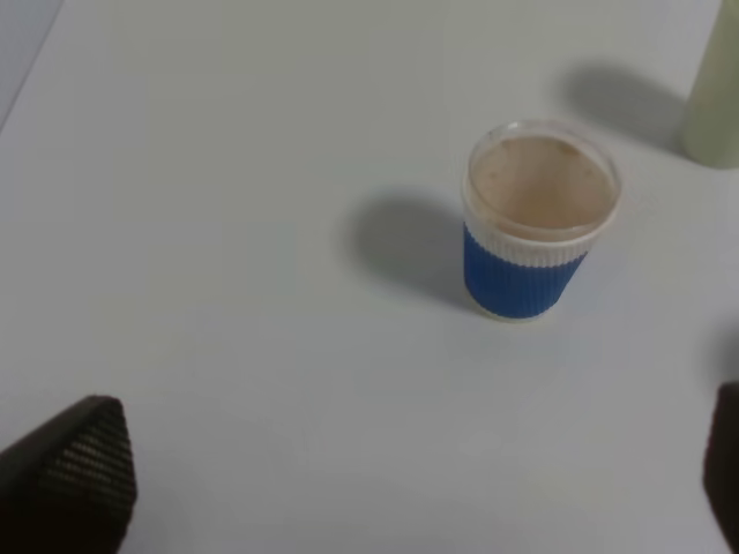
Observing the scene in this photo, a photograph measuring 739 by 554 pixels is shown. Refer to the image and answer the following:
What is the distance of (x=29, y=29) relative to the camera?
1.807 feet

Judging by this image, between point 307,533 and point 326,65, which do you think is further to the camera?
point 326,65

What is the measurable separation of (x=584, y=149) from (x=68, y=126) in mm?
367

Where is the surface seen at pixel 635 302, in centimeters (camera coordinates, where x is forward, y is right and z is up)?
(41.0, 15.5, -1.8)

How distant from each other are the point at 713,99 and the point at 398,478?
0.299 metres

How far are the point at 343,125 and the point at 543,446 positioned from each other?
271mm

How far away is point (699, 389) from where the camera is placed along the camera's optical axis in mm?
374

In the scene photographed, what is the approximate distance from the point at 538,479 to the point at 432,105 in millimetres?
289

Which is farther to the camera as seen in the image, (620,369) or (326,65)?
(326,65)

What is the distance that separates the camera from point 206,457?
1.163 feet

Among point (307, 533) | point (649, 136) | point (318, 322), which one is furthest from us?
point (649, 136)

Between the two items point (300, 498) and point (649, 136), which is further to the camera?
point (649, 136)

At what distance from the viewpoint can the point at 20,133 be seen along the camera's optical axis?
20.15 inches

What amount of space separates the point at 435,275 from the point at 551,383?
0.309 ft

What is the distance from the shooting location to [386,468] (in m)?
0.349

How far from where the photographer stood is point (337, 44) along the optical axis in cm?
56.8

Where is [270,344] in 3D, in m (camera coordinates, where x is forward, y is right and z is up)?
(0.396, -0.055, -0.041)

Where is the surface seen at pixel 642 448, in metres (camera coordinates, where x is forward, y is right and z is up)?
(0.353, 0.136, -0.088)

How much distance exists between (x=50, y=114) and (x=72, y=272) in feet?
0.519

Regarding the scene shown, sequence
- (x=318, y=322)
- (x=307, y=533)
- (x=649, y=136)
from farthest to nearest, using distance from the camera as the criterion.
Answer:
(x=649, y=136) → (x=318, y=322) → (x=307, y=533)

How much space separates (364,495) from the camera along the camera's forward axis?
0.340 meters

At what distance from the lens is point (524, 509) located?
0.335 meters

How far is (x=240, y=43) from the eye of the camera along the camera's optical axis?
1.877 feet
